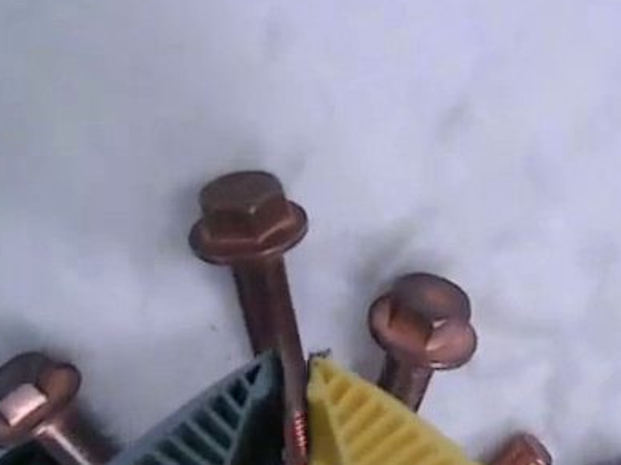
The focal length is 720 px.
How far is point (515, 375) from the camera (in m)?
0.154
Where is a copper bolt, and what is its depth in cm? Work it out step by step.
Position in the image: (26, 402)
Opposite edges: (39, 442), (71, 366)
Size in the image = √((71 - 39)² + (442 - 366)²) = 82 px
Actual size ≈ 1.7 cm
Distance = focal length · actual size / size in the image = 720 · 1.7 / 82 = 14.9 cm
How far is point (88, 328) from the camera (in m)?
0.154
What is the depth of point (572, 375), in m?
0.153
